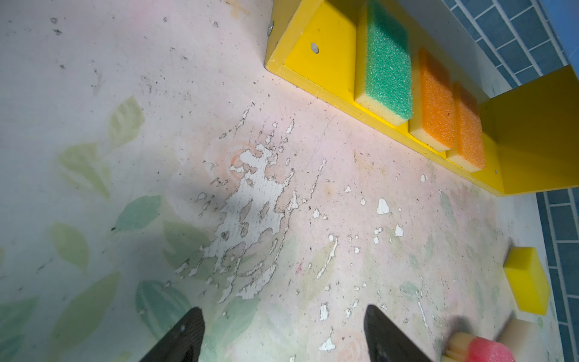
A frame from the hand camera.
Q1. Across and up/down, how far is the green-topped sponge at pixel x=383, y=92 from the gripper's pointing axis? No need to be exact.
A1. right: 4 inches / up: 3 inches

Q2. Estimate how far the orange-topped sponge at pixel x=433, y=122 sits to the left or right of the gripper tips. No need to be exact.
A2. right: 7 inches

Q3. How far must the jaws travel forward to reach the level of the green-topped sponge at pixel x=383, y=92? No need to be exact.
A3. 7 inches

